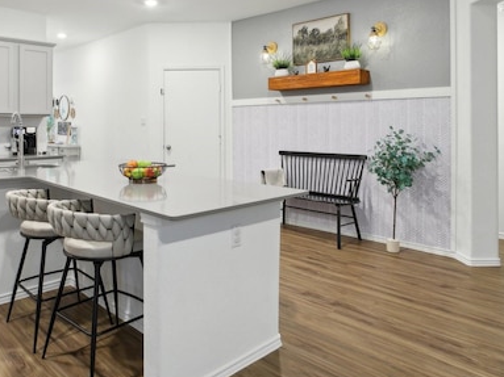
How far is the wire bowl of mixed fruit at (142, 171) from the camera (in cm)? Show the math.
Edges: (119, 164), (173, 166)
Real size ≈ 34.4 cm
Size in pixels = √((173 − 119)² + (166 − 164)²) = 54 px
Focal length ≈ 440 px
Distance = focal length × real size / size in pixels = 440 × 34.4 / 54 = 280.3 cm
